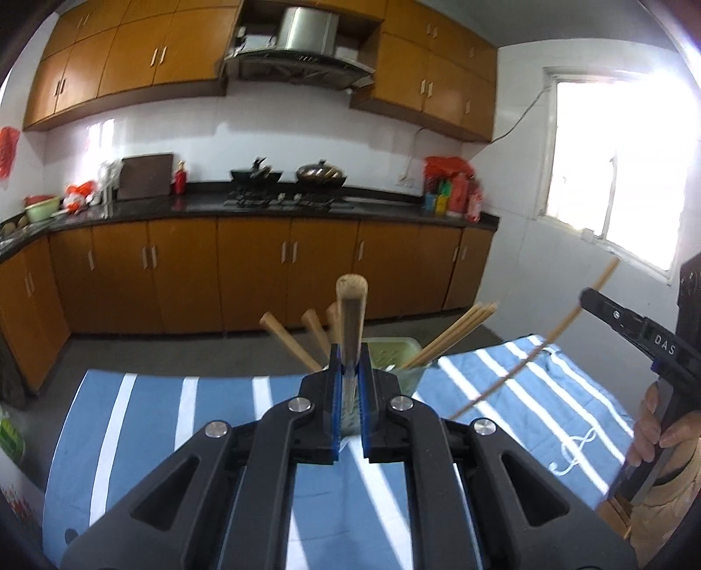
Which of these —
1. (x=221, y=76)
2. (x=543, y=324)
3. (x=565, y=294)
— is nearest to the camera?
(x=221, y=76)

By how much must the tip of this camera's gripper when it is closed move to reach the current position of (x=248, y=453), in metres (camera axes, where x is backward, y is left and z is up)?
(0.070, 0.028, -0.012)

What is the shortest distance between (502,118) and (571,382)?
2014 millimetres

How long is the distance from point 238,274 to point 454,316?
5.394ft

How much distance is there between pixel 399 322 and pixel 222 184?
1.555 metres

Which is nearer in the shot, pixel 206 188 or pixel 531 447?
pixel 531 447

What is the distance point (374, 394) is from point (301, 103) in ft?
6.370

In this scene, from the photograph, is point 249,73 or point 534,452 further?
point 249,73

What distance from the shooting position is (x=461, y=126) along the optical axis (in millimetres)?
1591

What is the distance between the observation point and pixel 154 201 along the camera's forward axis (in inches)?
49.31

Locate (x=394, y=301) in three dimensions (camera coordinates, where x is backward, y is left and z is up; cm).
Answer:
(-177.1, -29.3, -10.2)

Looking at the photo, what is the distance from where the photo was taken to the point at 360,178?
189.0cm

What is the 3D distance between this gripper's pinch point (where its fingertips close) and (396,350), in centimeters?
26.0

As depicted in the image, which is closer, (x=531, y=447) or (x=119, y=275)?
(x=531, y=447)

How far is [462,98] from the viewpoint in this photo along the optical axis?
1.494m

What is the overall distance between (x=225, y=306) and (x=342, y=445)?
1.226 metres

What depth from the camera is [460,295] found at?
6.546 feet

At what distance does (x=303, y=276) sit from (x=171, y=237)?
0.743m

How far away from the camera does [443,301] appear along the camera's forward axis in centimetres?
195.4

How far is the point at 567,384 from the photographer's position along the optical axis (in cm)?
49.5

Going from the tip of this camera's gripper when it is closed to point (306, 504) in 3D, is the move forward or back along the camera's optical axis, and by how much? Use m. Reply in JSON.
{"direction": "forward", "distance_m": 0.118}

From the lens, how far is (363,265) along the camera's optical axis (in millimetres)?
1563

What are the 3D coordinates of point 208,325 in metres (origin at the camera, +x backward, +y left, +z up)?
(-1.369, 0.805, -0.227)

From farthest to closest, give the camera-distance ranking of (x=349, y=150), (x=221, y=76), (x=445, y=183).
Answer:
(x=445, y=183)
(x=349, y=150)
(x=221, y=76)

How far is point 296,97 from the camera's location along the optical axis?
1.471 meters

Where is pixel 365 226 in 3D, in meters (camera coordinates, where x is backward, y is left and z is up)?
(-1.461, -0.087, 0.331)

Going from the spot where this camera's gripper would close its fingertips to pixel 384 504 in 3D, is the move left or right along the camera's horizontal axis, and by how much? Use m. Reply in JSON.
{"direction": "right", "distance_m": 0.045}
